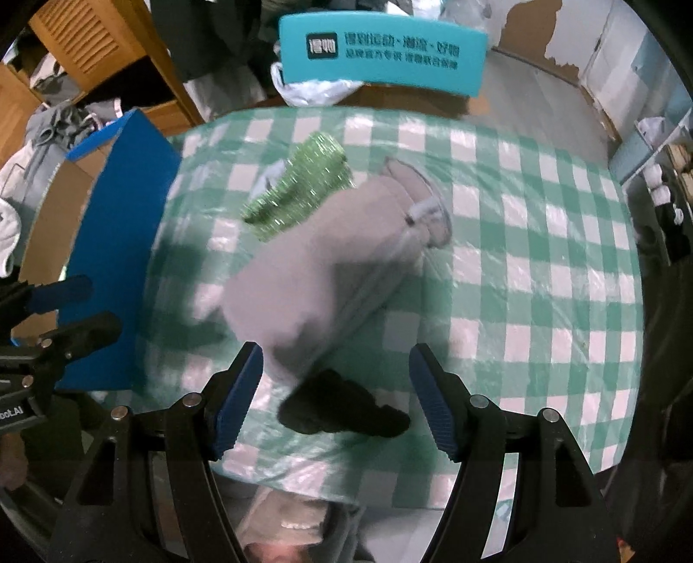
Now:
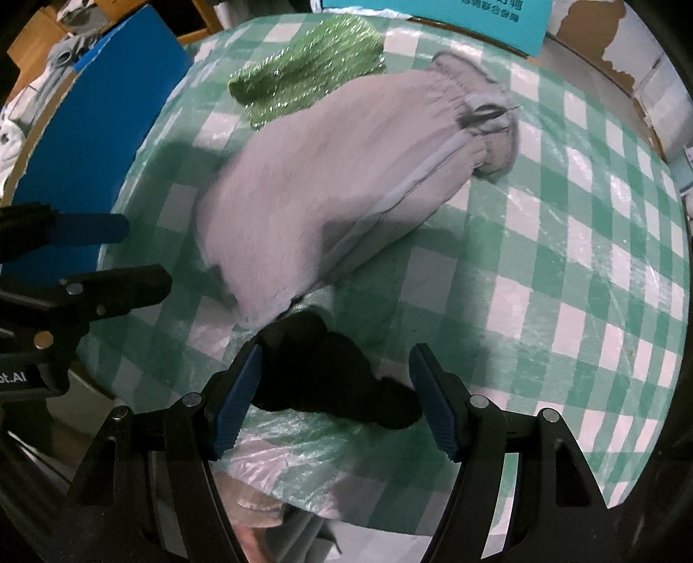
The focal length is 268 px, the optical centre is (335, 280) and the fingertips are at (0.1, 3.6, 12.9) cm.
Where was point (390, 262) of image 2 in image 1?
[372, 325]
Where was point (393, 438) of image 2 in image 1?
[395, 443]
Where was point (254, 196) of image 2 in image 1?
[271, 295]
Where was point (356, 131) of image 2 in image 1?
[338, 242]
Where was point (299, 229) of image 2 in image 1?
[309, 316]
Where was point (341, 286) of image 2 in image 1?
[342, 348]
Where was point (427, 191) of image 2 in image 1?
[391, 276]
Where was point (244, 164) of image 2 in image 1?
[259, 271]
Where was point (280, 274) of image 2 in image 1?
[299, 347]
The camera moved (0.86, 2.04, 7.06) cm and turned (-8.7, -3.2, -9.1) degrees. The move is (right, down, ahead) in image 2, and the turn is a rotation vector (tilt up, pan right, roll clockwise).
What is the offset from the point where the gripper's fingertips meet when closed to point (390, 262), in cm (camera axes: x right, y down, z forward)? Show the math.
Same point in image 1: (372, 325)
Lens distortion: small
Without the rotation = (372, 325) rotated by (8.7, 3.2, 9.1) degrees = (382, 291)
Disparity in y = 291 − 262 = 29 px
Pixels from centre = 291 − 280 = 11 px
Depth = (focal length × move down − pixels from centre × move ahead) ÷ disparity = (268 × 2.04 − 11 × 7.06) ÷ 29 = (546.72 − 77.66) ÷ 29 = 469.06 ÷ 29 = 16.2 cm
Right of the camera = (x − centre x) × depth ÷ focal length = (390 − 335) × 16.2 ÷ 268 = 3.3 cm
Down from the camera = (y − centre y) × depth ÷ focal length = (262 − 280) × 16.2 ÷ 268 = -1.1 cm
From the fingertips = (right, down, depth) − fingertips = (3.3, -1.1, 16.2) − (0.1, 3.6, 12.9) = (3.2, -4.7, 3.3) cm
Between the fingers? no
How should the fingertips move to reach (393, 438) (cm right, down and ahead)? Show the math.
Same point in image 1: (395, 443)
Lens distortion: too large to triangulate
Depth ≈ 12.7 cm
Right of the camera ≈ 3.2 cm
Down from the camera ≈ 8.7 cm
From the fingertips = (right, down, depth) − fingertips = (3.2, 8.7, 12.7) − (0.1, 3.6, 12.9) = (3.1, 5.1, -0.2) cm
Between the fingers? no
